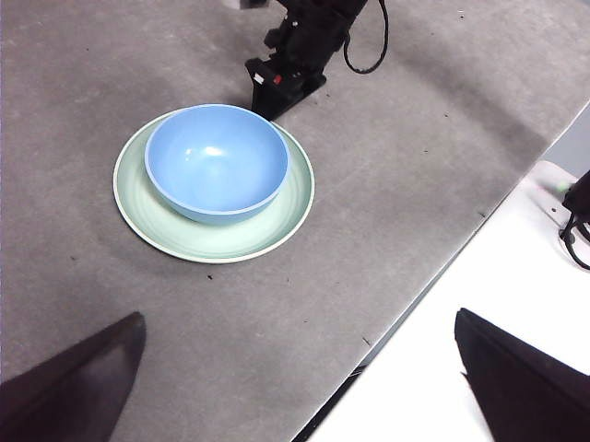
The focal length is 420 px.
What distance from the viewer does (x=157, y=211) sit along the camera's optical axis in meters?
0.423

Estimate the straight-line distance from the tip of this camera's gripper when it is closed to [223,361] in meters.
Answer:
0.261

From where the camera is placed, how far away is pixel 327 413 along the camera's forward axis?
13.80 inches

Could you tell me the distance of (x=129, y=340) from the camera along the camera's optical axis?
112 millimetres

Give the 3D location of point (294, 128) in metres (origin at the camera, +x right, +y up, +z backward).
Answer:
(-0.009, 0.115, -0.515)

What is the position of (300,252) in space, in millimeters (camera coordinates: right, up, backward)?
(-1, -32, -427)

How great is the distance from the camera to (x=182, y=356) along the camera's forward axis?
1.162 feet

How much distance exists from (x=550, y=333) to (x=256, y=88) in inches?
15.84

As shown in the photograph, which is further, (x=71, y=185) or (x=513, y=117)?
(x=513, y=117)

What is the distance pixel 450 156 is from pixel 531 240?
5.48 inches

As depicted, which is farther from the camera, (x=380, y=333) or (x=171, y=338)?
(x=380, y=333)

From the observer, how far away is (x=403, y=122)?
55.4 centimetres

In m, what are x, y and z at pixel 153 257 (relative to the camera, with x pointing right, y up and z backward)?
(-0.141, -0.034, -0.398)

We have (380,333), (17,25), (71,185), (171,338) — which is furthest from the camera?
(17,25)

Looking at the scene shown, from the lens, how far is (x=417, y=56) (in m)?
0.637

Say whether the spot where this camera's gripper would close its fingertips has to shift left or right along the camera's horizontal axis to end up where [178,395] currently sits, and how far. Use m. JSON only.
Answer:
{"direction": "left", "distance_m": 0.100}

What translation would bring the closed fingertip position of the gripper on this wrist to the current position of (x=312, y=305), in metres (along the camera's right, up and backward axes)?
(0.009, -0.050, -0.275)

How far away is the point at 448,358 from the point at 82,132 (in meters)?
0.445

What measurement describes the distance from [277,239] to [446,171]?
24.2 cm

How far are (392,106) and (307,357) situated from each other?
1.178 feet

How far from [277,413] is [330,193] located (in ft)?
0.769

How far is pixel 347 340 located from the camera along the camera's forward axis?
38.5 cm

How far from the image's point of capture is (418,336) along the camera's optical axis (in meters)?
0.399

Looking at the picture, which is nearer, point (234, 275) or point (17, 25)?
point (234, 275)

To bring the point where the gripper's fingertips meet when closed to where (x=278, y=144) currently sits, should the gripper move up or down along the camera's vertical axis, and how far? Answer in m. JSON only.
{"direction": "up", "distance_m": 0.111}

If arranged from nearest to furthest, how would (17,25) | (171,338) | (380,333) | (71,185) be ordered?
1. (171,338)
2. (380,333)
3. (71,185)
4. (17,25)

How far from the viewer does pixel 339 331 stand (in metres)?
0.389
